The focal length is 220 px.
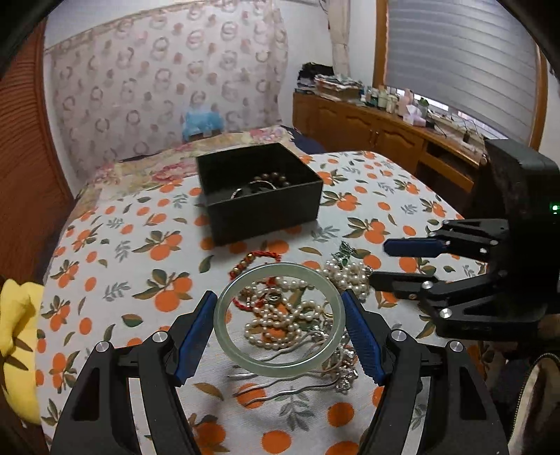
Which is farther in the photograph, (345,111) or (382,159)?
(345,111)

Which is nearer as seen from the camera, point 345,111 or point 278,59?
point 345,111

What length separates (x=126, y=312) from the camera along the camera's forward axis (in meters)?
0.164

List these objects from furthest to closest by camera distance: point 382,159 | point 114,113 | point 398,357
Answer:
1. point 114,113
2. point 382,159
3. point 398,357

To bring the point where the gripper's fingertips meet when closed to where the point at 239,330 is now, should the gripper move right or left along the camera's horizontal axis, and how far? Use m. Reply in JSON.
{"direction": "left", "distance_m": 0.033}

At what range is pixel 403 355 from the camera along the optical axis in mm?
61

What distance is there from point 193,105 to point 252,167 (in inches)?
74.65

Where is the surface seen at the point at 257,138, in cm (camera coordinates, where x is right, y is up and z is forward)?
(-14.7, 66.0, 131.0)

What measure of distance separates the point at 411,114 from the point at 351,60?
1.066 meters

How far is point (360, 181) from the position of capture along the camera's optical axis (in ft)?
1.138

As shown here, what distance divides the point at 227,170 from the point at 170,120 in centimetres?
188.5

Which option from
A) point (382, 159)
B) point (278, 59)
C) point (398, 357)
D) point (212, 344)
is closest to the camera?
point (398, 357)

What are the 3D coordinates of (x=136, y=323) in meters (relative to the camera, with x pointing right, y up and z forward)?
(-0.135, -0.080, 0.158)

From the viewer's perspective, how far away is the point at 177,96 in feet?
4.858

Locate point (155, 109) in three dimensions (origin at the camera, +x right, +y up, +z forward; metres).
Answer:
(-1.122, 1.161, 1.451)

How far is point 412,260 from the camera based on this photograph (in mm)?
222

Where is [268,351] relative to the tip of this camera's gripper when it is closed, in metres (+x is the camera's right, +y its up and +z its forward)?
(-0.008, -0.055, 0.023)

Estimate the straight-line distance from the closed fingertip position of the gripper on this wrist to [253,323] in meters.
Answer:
0.055

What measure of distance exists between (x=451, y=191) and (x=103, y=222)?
1747 mm

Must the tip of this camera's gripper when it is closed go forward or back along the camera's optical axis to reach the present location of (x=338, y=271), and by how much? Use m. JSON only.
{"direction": "forward", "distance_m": 0.060}

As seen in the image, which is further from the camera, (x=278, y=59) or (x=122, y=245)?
(x=278, y=59)

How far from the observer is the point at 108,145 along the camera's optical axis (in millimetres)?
1387

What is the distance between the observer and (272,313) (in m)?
0.174

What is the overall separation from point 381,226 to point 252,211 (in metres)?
0.170

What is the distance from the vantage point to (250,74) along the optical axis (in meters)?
1.613

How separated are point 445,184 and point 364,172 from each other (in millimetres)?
1299

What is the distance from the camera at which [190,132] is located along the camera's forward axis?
5.470 feet
